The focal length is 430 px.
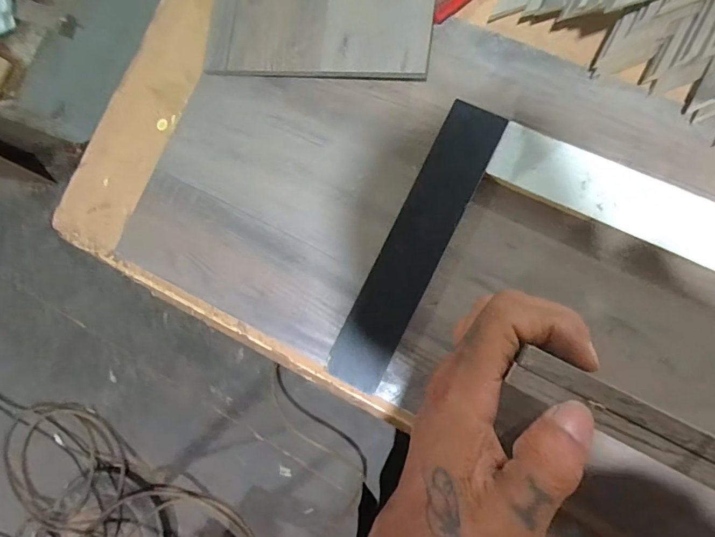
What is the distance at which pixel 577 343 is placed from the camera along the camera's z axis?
0.593ft

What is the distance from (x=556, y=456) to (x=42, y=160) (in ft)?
5.833

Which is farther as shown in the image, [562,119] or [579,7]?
[562,119]

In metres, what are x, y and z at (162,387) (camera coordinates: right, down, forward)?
(-0.596, 0.362, 1.313)

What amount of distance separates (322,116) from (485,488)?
0.374 metres

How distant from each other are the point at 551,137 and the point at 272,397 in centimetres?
105.2

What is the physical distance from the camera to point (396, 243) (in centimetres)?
41.0

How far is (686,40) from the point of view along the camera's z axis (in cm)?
36.5

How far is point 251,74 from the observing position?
44.2cm

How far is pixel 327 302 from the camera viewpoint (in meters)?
0.423

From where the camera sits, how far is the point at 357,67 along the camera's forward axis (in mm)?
417

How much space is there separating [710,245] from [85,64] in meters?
1.480

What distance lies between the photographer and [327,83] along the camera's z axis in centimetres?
44.0

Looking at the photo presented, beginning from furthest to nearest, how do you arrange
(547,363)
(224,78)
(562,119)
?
(224,78), (562,119), (547,363)

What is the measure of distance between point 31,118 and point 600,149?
1471 millimetres

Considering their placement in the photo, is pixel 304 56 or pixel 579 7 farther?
pixel 304 56

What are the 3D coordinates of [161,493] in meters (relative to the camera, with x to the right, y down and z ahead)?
(-0.584, 0.670, 1.283)

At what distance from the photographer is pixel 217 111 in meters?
0.455

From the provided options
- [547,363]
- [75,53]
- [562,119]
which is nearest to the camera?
[547,363]

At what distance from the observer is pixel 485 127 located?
15.79 inches

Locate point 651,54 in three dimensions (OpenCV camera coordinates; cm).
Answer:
(26.4, -19.1, 38.6)

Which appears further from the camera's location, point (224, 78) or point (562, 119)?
point (224, 78)

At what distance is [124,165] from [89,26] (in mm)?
1029
